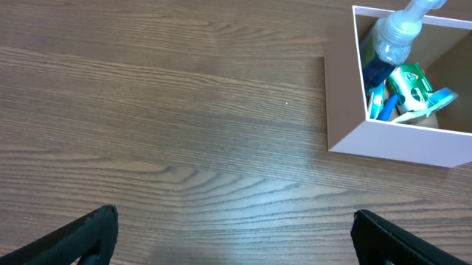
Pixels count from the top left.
Which side of the fingers is the box at pixel [363, 136] on, and how far over? I need it in mm. Format: JSON Use signs: + is right. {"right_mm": 154}
